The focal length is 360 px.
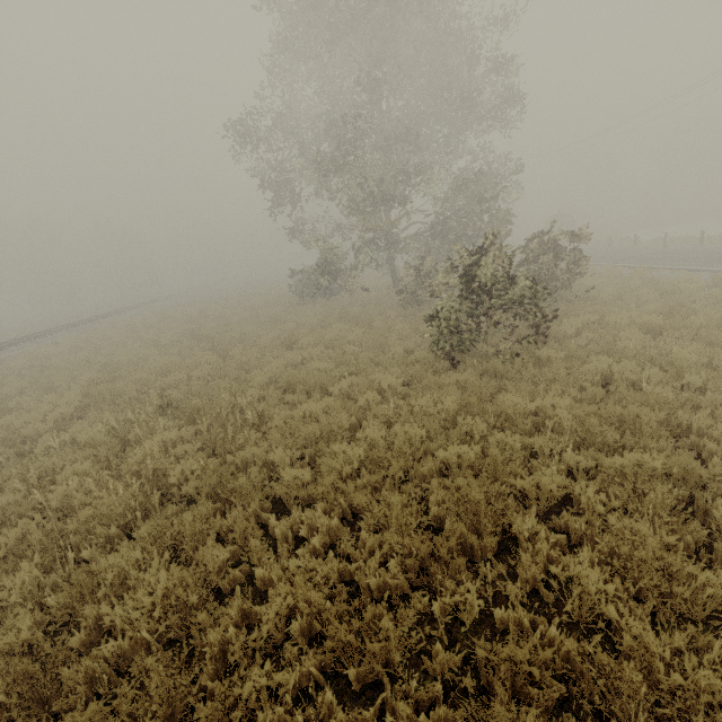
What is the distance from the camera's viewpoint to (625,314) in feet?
38.1

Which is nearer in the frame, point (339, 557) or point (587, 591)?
point (587, 591)

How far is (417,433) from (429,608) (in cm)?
271

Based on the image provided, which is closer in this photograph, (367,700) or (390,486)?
(367,700)

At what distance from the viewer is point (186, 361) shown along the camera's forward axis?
45.7 feet

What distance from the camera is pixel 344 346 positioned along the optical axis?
11.8m

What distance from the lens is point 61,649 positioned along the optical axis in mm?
3711

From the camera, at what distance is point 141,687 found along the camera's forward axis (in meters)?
3.46

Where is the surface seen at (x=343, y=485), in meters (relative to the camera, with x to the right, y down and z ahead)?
(-0.25, 1.78, 5.16)

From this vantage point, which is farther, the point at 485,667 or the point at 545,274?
the point at 545,274

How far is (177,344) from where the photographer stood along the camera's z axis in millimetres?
16188

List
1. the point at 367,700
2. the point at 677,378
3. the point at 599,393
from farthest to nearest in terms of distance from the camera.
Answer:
the point at 677,378 → the point at 599,393 → the point at 367,700

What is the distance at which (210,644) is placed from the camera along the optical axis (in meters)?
3.48

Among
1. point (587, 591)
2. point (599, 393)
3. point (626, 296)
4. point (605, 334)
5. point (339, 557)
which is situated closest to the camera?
point (587, 591)

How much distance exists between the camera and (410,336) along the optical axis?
512 inches

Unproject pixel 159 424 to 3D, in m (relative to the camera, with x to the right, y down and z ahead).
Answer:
(-4.55, 1.44, 8.16)

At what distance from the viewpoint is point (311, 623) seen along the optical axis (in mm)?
3662

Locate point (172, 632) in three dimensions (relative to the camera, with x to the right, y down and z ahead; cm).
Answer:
(-190, 273, 363)
